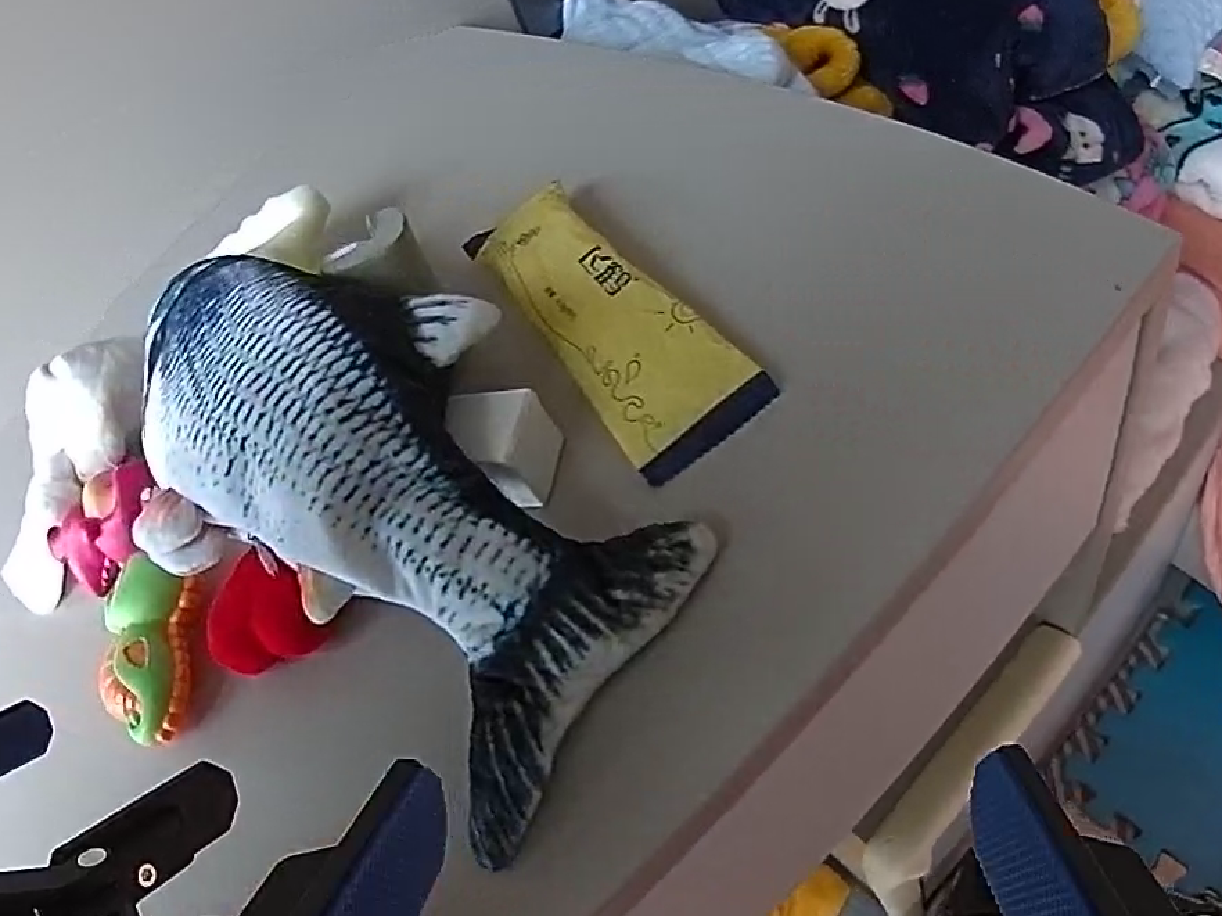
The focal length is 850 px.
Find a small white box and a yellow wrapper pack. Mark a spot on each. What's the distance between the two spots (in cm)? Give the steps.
Small white box: pixel (521, 441), depth ≈ 24.2 cm
Yellow wrapper pack: pixel (625, 337), depth ≈ 26.6 cm
Offset in the image plane ≈ 4.6 cm
Depth offset = 26.6 - 24.2 = 2.4 cm
Distance = sqrt(offset in the image plane^2 + depth offset^2) = sqrt(4.6^2 + 2.4^2) = 5.2 cm
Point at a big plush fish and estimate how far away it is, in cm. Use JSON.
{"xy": [376, 462], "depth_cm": 21.3}
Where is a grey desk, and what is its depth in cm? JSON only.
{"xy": [819, 503], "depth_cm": 23.4}
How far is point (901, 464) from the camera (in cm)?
23.3
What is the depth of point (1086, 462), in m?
0.303
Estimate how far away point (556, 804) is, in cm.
20.9
